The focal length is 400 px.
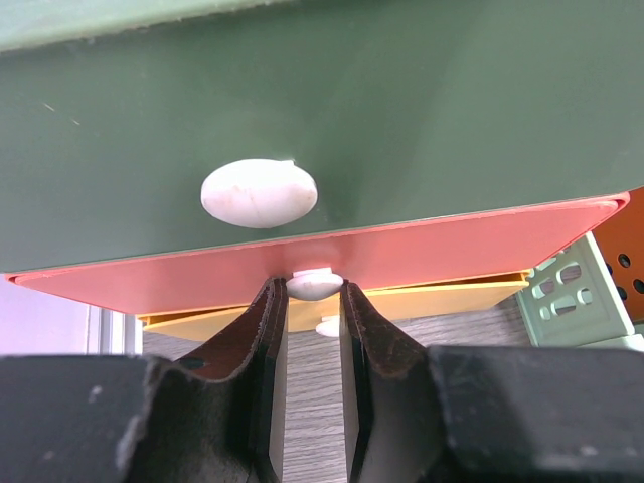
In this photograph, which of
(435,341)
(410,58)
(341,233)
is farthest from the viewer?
(435,341)

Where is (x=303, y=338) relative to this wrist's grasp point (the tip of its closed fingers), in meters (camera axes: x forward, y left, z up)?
(0.100, 0.009, -0.042)

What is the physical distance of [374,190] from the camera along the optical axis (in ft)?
0.289

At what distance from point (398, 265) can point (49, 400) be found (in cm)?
11.6

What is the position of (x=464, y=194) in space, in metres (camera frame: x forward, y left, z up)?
(0.093, -0.033, 0.012)

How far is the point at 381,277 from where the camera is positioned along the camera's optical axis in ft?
0.487

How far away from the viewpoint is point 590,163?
0.085 meters

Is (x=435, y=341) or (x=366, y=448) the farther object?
(x=435, y=341)

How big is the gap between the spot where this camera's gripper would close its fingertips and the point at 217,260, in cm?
4.3

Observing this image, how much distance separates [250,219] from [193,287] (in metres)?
0.071

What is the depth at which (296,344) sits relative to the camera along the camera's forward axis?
0.248 metres

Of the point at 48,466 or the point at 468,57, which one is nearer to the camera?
the point at 48,466

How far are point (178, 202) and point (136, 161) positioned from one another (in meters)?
0.015

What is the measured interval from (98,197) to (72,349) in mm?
263

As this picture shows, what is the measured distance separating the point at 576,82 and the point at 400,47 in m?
0.031

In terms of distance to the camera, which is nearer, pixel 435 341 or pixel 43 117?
pixel 43 117

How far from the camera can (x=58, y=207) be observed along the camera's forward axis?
3.31 inches

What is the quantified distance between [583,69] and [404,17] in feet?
0.104

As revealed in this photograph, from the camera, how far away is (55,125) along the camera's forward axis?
0.062 meters

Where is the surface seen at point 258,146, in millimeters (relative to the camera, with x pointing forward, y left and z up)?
(70, 12, 17)

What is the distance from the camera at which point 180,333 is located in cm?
19.7

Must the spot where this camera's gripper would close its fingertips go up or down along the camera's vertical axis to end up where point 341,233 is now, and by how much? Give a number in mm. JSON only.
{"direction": "up", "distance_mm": 21}

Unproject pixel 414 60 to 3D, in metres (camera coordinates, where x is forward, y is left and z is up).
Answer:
(0.056, -0.013, 0.026)

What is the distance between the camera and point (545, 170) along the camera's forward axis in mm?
86

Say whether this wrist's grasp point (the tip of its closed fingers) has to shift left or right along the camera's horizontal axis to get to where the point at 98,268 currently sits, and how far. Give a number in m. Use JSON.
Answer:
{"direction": "left", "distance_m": 0.064}

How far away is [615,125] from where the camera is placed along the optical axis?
0.241 ft

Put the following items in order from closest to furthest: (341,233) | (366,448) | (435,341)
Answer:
(366,448) → (341,233) → (435,341)
